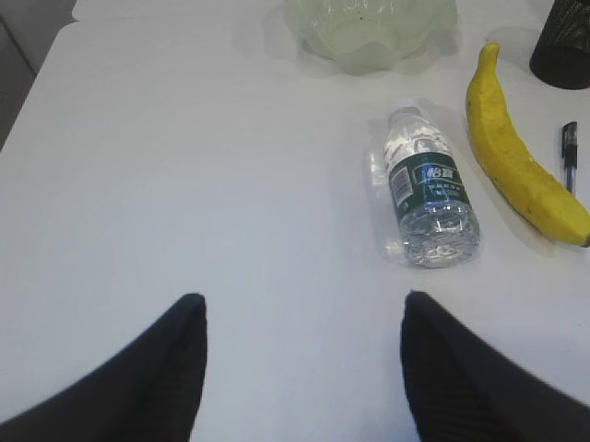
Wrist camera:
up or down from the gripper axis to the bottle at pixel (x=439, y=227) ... down
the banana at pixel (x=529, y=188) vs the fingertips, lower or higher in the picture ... higher
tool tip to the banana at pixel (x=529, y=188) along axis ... 0.269 metres
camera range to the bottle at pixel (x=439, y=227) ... 0.345 metres
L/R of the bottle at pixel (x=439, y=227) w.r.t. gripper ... right
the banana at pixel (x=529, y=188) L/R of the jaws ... right
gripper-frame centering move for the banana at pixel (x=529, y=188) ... right 0.195 metres and down 0.053 metres
